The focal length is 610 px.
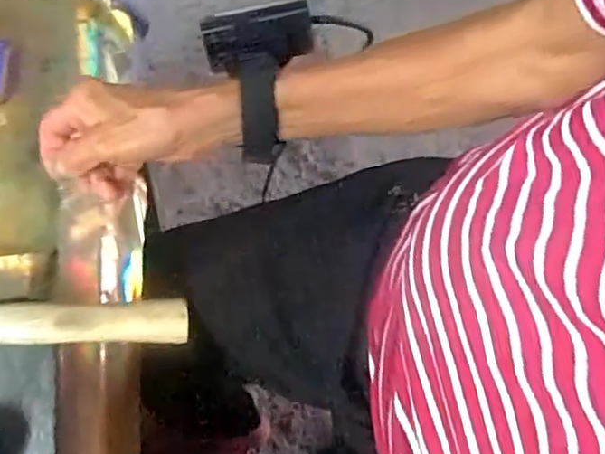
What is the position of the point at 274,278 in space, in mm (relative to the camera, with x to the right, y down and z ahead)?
(-25, 43, 509)

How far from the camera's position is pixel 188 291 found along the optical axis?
49.9 cm

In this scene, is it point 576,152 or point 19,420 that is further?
point 19,420

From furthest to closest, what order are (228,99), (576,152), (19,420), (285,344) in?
1. (285,344)
2. (228,99)
3. (19,420)
4. (576,152)

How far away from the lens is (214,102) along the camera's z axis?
36.6 centimetres

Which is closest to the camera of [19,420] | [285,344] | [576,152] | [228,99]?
[576,152]

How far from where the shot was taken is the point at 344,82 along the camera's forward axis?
0.376 m

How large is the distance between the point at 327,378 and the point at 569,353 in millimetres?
268

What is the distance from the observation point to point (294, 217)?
51.4 centimetres

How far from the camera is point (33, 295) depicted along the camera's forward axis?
40.0 centimetres

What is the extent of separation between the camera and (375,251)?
0.510 meters

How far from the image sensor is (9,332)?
0.312m

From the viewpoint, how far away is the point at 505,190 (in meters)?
0.278

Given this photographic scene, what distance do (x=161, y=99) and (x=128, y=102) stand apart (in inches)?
0.79

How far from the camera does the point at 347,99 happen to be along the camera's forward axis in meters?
0.380

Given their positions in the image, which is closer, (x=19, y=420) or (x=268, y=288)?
(x=19, y=420)

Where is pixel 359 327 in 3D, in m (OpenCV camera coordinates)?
(0.044, 0.082, 0.497)

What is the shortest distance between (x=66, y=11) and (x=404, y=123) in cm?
31.5

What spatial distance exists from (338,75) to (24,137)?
0.254 metres

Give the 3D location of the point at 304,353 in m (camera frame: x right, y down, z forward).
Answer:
(0.000, 0.102, 0.490)

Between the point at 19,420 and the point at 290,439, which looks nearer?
the point at 19,420

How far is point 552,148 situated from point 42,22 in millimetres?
420

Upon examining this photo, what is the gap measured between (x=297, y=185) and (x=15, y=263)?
9.07 inches
